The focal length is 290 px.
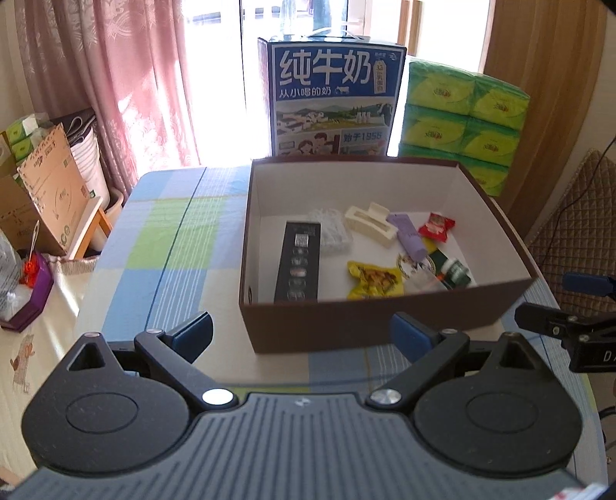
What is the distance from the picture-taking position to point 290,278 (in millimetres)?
302

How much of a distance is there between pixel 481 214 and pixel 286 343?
0.333 metres

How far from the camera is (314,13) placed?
1384 mm

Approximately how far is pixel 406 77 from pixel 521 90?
10.03 inches

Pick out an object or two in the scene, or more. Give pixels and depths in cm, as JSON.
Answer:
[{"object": "brown box", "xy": [347, 327], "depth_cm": 27.7}, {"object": "worktop", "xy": [162, 246], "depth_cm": 43.3}]

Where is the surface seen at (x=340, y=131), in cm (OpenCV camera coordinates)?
(6.2, -18.9, 44.8)

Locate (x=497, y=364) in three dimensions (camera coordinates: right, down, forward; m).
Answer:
(0.058, 0.035, 0.065)

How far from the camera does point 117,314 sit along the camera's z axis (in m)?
0.344

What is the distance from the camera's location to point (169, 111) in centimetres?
119.5

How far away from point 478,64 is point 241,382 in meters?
0.733

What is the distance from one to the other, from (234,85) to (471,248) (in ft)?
4.124

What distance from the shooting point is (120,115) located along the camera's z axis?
1.121 meters

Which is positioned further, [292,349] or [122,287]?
[122,287]

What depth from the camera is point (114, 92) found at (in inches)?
40.50

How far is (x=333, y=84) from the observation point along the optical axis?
383 mm

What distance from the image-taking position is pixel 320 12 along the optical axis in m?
1.374

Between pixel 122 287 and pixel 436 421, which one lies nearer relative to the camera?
pixel 436 421

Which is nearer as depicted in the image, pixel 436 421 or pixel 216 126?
pixel 436 421
